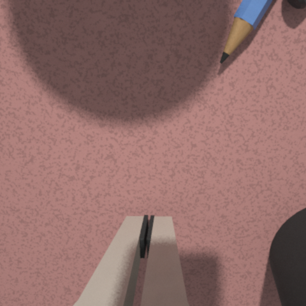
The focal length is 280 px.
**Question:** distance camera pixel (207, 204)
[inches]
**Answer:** 4 inches

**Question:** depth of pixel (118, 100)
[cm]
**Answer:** 10 centimeters

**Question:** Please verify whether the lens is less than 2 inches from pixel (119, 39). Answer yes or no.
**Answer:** No

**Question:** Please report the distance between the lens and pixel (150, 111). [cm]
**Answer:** 10 centimeters

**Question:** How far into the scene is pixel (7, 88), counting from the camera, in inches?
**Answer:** 4 inches

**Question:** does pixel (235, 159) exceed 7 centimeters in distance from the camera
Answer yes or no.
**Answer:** Yes

